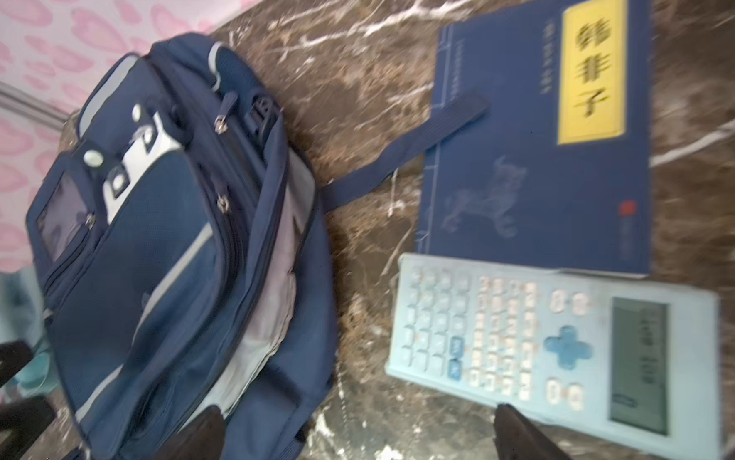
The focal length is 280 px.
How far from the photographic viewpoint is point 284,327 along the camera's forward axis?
197 mm

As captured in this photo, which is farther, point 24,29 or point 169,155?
point 24,29

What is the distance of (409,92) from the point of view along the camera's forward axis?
25.4 centimetres

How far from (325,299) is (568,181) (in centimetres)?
17.8

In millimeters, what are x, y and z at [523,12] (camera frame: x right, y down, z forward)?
(116, -151, 217)

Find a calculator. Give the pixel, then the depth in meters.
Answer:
(521,346), 0.166 meters

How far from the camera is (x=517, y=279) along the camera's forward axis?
177 millimetres

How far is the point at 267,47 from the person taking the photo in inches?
13.61

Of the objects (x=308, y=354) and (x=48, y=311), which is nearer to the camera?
(x=308, y=354)

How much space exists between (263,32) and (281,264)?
0.311 meters

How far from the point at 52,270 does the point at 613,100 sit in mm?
539

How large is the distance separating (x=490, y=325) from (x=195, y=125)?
0.296 meters

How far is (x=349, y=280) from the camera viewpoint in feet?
0.775

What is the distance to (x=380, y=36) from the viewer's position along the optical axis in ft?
0.918

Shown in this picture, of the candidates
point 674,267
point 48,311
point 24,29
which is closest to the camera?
point 674,267

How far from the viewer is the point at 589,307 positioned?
0.525 ft

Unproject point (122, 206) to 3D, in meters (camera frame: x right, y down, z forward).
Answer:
(-0.218, -0.020, 0.240)

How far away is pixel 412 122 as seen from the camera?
0.246 meters
